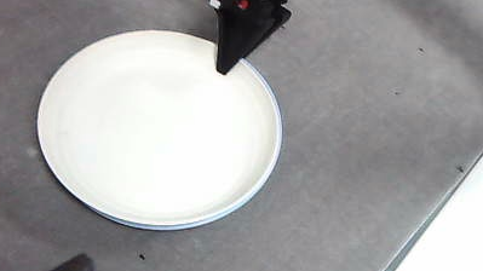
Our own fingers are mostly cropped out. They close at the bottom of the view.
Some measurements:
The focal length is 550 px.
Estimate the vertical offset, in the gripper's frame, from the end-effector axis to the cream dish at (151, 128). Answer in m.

down: 0.103 meters

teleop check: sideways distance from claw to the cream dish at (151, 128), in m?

left: 0.139 meters

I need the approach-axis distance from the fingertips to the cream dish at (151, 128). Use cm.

37.7 centimeters

